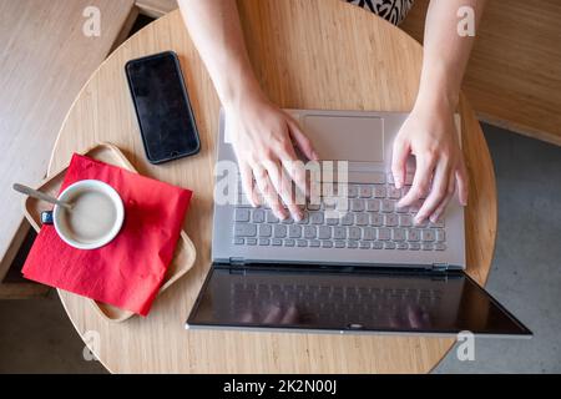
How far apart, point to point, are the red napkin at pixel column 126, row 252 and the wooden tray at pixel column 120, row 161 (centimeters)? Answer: Looks like 11.7 cm.
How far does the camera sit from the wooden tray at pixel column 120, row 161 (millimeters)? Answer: Roughly 983 mm.
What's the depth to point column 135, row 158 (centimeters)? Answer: I'd estimate 99.3 cm.
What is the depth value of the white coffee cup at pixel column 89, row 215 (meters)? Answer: The depth is 0.946 m.
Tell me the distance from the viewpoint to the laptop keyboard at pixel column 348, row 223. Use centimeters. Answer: 95.9 cm.
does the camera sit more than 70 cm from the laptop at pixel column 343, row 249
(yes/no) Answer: yes
